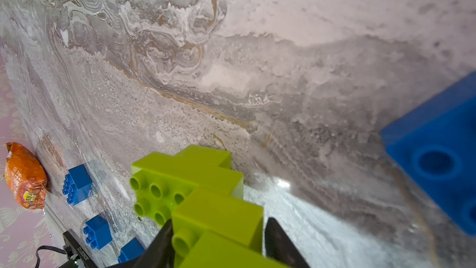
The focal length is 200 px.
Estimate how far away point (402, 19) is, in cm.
6.8
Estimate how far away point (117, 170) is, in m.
0.231
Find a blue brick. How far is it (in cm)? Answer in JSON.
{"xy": [132, 250], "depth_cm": 23.3}
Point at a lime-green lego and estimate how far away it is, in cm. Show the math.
Pixel: (211, 211)
Edge pixels: (172, 222), (262, 222)
Span in pixels = 262 - 172 = 90 px
Actual span: about 3.7 cm
Distance = focal length * actual span / span in pixels = 200 * 3.7 / 90 = 8.2 cm
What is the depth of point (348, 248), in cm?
9.7
